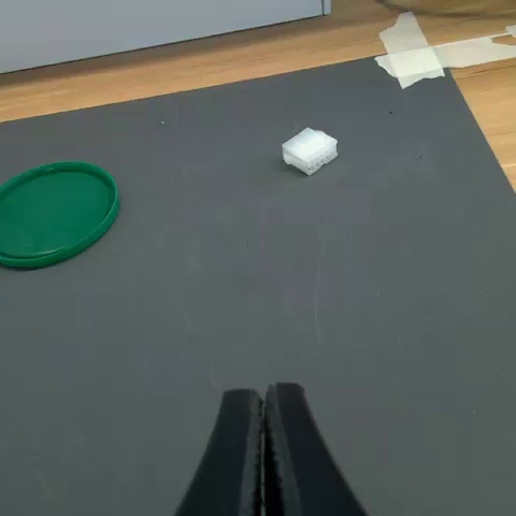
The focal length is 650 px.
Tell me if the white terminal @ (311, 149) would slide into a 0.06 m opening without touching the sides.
Yes.
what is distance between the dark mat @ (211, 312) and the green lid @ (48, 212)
14.0 cm or so.
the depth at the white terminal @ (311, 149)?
It's 38.7 cm away.
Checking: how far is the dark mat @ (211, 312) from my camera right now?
The depth is 33.1 cm.
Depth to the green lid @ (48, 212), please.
Somewhere near 40.7 cm.
